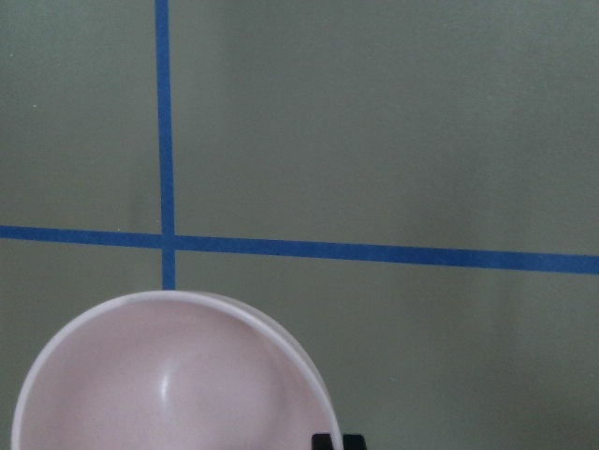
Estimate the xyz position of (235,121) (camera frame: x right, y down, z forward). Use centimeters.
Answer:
(-4.1, -6.6, 27.8)

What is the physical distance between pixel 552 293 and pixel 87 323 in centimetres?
23.5

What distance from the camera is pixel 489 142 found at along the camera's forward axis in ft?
0.787

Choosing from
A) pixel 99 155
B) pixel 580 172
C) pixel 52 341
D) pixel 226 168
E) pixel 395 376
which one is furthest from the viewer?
pixel 99 155

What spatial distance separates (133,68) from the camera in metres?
0.295

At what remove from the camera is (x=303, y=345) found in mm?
276

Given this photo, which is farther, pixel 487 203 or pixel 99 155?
pixel 99 155

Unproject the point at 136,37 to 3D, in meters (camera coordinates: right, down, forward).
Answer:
(-0.111, -0.127, 0.293)

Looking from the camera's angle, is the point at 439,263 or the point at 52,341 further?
the point at 439,263

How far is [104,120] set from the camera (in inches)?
11.96

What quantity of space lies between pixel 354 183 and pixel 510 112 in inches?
3.68

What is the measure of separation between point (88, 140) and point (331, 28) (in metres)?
0.186

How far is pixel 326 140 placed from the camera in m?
0.264

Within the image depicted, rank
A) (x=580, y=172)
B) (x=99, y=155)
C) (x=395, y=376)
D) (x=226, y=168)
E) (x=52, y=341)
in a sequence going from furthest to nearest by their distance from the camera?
(x=99, y=155), (x=226, y=168), (x=395, y=376), (x=580, y=172), (x=52, y=341)

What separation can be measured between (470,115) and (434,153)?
0.090 ft

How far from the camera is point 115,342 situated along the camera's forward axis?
19.1 cm

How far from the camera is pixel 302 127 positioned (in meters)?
0.267

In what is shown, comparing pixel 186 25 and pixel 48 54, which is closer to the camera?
pixel 186 25

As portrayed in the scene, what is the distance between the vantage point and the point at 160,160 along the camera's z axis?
0.966 feet

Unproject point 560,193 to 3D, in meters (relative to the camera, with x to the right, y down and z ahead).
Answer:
(0.140, -0.016, 0.232)

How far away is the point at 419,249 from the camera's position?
25.4 centimetres

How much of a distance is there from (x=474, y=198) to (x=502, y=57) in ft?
0.255

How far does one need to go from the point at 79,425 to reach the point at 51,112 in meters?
0.229
